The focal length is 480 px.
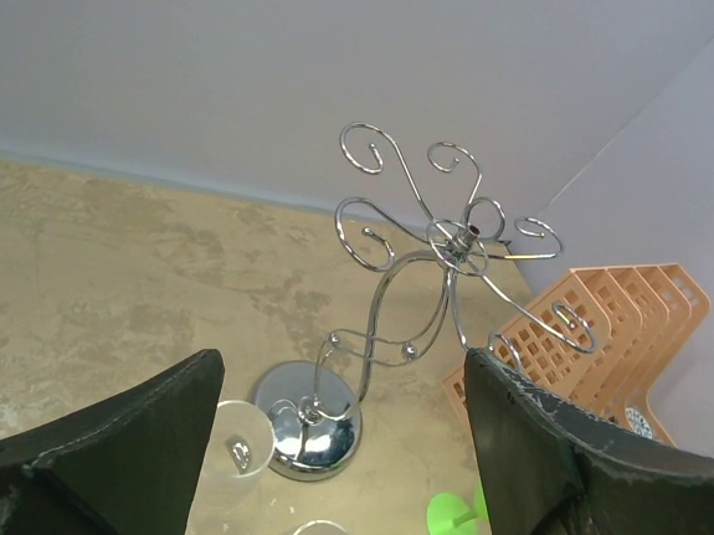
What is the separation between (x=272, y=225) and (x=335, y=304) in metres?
0.168

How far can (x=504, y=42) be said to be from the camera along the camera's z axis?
2.357 ft

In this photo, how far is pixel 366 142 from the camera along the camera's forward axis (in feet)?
2.627

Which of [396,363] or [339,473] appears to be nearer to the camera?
[339,473]

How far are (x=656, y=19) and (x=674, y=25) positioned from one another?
0.157 feet

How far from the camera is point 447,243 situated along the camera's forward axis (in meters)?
0.376

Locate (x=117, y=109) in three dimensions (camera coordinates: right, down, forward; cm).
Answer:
(-31.8, -20.9, 64.8)

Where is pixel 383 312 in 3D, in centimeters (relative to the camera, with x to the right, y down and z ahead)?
(4.2, 7.1, 76.9)

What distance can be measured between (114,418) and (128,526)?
20mm

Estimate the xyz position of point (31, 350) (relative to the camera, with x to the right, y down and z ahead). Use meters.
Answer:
(-0.330, 0.084, 0.491)

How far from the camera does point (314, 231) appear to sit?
0.819 metres

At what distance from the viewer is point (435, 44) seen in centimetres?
69.1

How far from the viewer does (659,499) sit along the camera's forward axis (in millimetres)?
50

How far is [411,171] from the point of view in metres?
0.881

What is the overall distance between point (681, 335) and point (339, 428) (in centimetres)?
54.8

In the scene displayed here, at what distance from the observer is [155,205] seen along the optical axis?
692mm

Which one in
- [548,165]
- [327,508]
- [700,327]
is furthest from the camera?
[548,165]

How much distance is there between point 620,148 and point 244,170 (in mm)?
722

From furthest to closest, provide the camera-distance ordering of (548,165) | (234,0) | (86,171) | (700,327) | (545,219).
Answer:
(545,219)
(548,165)
(700,327)
(86,171)
(234,0)

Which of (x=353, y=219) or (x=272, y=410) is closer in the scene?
(x=272, y=410)

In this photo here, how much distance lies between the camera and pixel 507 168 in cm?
94.0

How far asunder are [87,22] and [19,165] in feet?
0.679

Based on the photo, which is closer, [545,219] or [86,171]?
[86,171]
